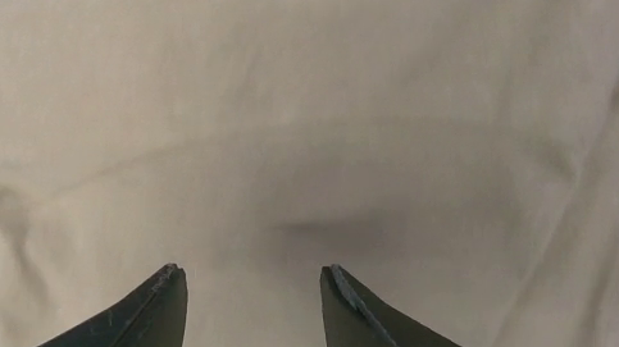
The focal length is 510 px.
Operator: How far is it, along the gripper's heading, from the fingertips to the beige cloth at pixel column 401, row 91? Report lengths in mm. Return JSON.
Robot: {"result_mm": 46}
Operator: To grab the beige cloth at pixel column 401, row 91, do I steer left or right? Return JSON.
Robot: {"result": "right"}
